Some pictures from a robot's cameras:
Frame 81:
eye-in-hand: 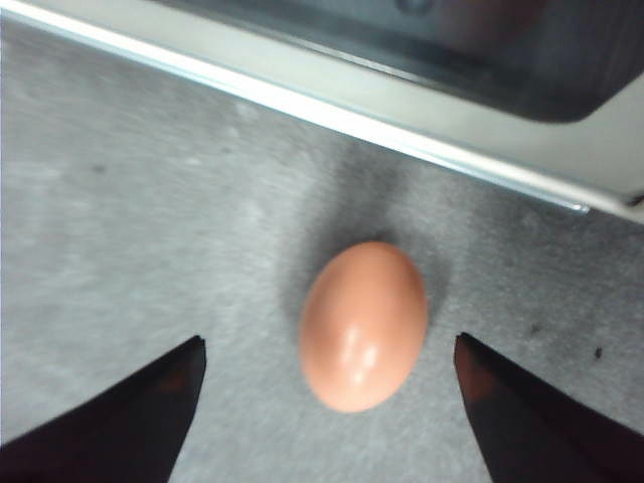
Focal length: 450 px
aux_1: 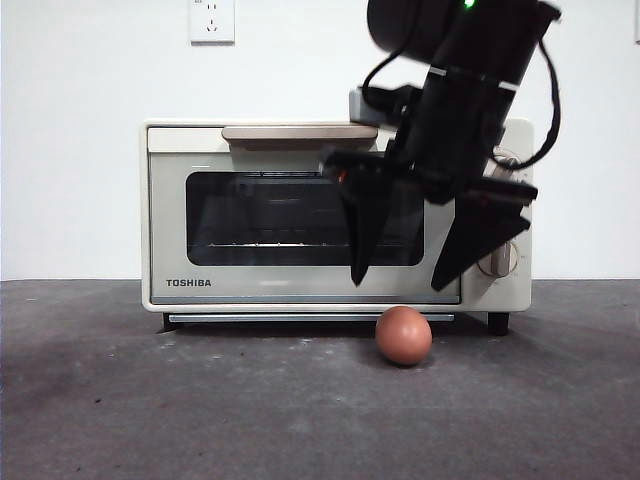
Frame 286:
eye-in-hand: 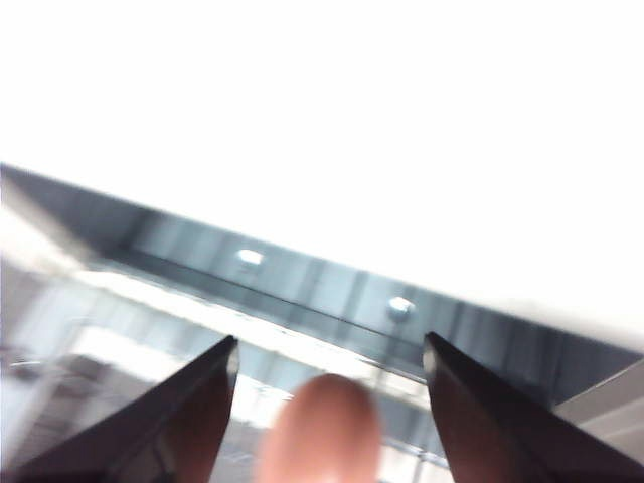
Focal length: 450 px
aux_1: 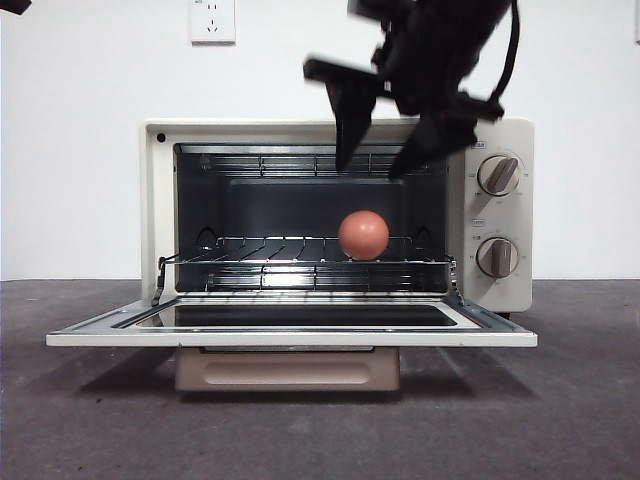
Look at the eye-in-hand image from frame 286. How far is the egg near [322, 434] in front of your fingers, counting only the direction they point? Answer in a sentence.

The axial distance from the jaws to the egg near [322, 434] is 2.0 cm.

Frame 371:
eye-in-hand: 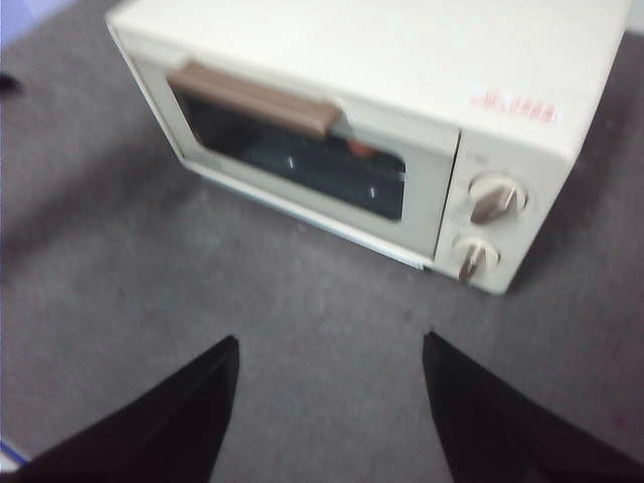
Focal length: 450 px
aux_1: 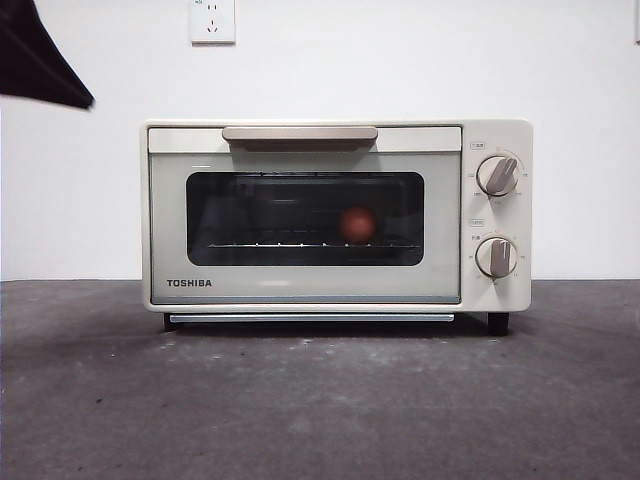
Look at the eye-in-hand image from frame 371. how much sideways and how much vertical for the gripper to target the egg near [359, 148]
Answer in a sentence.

In the wrist camera view, aligning the jaws with the egg near [359, 148] takes a move of 2.2 cm right and 1.2 cm up.

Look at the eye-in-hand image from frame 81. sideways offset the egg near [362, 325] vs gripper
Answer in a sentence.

Relative to the jaws, the side-to-side position of the egg near [362, 325] is 1.0 cm right.

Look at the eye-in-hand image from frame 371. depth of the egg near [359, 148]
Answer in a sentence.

Measured from the camera, the egg near [359, 148] is 34.5 cm away.

